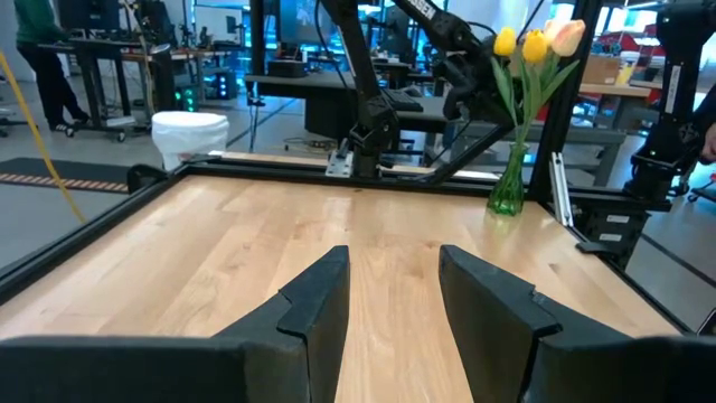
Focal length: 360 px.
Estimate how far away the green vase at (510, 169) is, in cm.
67.4
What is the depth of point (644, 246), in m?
2.625
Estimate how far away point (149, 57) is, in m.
3.073
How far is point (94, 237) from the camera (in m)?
0.492
